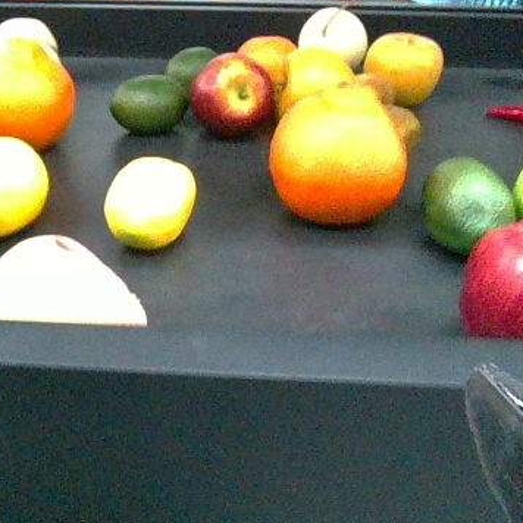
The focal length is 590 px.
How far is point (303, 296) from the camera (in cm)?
35.9
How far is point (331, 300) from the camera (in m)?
0.35
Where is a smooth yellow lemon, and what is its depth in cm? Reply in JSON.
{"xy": [149, 202], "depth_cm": 38.2}
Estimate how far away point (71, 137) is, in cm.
59.2
